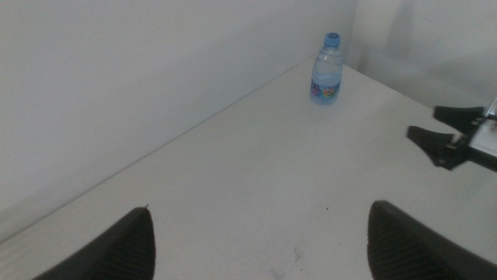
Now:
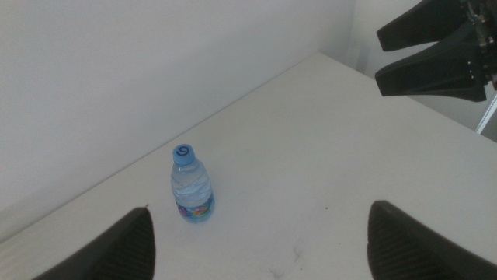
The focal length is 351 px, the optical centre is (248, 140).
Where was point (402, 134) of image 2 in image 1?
[403, 135]
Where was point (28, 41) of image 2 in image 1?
[30, 41]
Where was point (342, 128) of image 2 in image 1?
[342, 129]
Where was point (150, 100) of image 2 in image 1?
[151, 100]
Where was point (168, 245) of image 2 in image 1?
[168, 245]
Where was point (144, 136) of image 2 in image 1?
[145, 136]
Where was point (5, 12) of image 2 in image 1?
[7, 12]
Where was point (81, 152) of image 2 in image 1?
[82, 152]
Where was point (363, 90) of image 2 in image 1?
[364, 91]
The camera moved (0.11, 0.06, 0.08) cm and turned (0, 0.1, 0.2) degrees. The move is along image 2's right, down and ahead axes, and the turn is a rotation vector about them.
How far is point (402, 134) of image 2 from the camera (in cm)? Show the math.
Same point in image 1: (403, 135)
Lens distortion: small
Without the rotation = (403, 135) rotated by (0, -0.1, -0.2) degrees = (402, 134)
Disparity in x = 402 - 402 = 0 px, too small to triangulate
Depth by eye ≈ 74.2 cm
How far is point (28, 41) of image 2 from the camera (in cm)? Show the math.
Same point in image 1: (30, 41)
Lens distortion: small
Without the rotation = (30, 41) rotated by (0, -0.1, -0.2) degrees = (29, 42)
Disparity in x = 29 - 28 = 1 px, too small to triangulate
Depth by eye ≈ 47.4 cm
